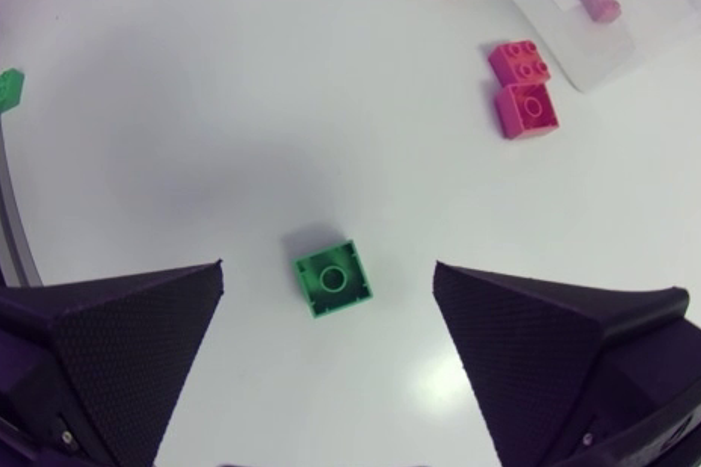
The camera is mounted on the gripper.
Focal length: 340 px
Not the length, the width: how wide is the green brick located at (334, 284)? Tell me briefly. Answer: Looks like 3.2 cm.
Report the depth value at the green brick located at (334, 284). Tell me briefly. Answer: 17.1 cm or so.
